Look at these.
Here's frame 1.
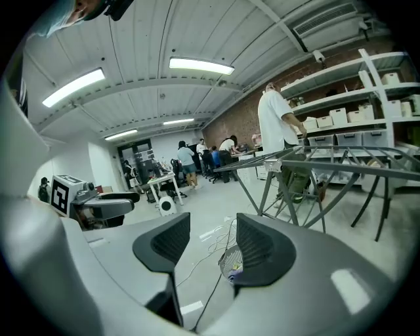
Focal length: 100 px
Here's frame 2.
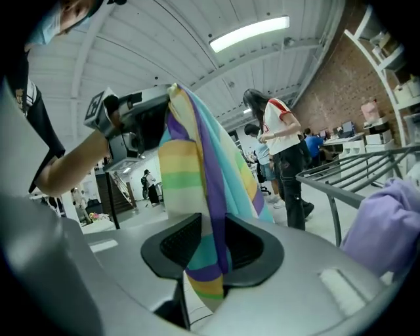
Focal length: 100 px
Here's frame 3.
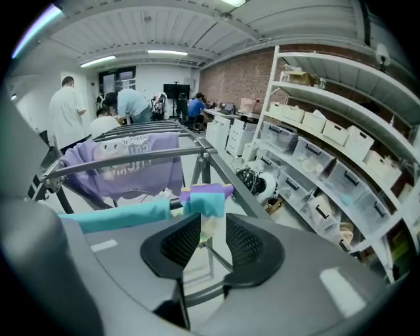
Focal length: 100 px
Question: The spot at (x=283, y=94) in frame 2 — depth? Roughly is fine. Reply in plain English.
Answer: That's 2.6 m.

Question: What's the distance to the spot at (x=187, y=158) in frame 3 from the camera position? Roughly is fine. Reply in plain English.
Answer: 1.8 m.

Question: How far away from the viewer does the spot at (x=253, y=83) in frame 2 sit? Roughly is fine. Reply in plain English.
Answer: The depth is 2.2 m.

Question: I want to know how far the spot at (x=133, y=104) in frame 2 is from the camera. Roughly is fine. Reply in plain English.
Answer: About 0.1 m.

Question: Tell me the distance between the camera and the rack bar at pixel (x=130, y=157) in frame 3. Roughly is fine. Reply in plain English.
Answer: That's 0.2 m.

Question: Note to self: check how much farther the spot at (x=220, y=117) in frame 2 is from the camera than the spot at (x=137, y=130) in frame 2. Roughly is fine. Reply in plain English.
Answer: About 3.6 m.

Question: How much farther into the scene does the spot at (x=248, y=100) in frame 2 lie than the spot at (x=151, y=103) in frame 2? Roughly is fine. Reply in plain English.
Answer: by 0.7 m

